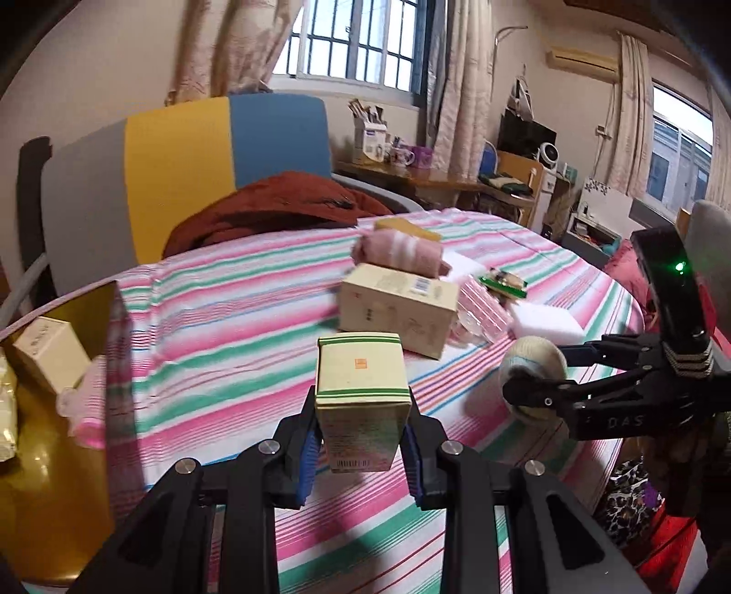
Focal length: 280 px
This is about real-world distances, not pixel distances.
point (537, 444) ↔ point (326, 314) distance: 0.226 metres
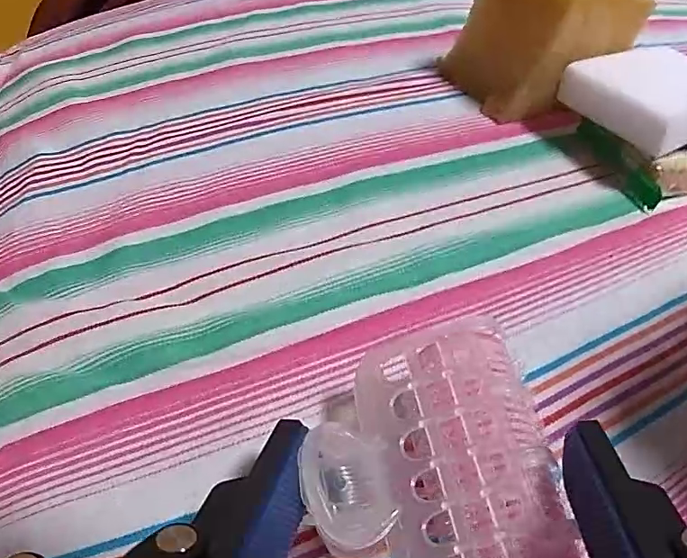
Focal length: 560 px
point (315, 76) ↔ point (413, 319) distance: 0.158 metres
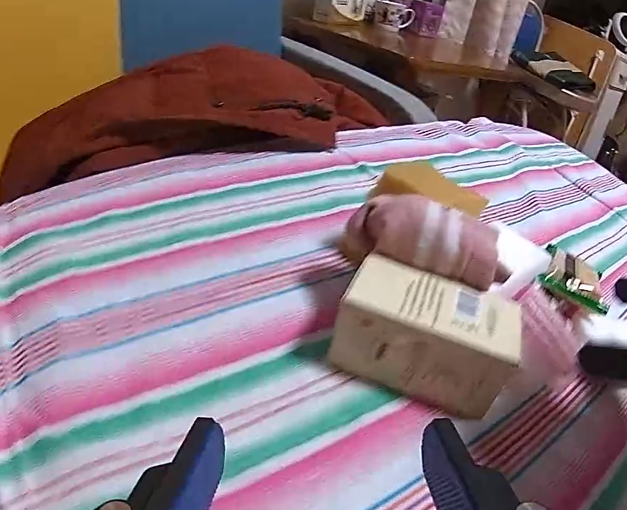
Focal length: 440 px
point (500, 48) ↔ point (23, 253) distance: 1.737 metres
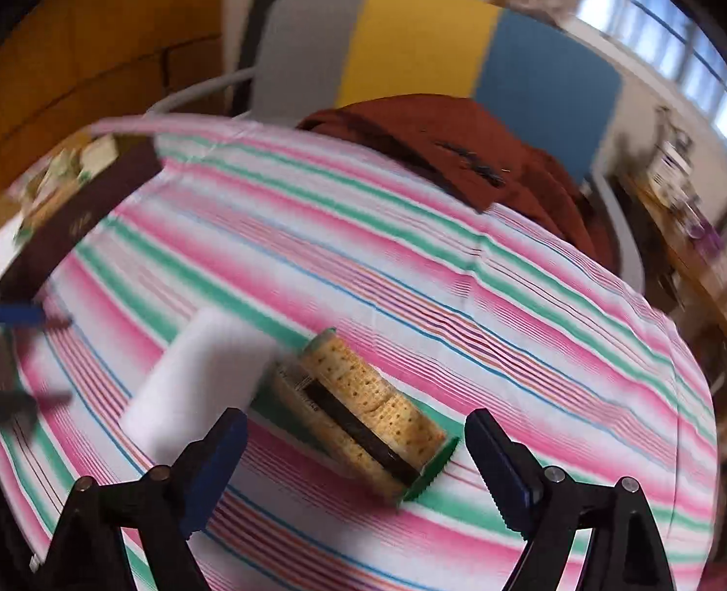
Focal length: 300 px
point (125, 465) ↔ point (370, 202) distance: 0.290 metres
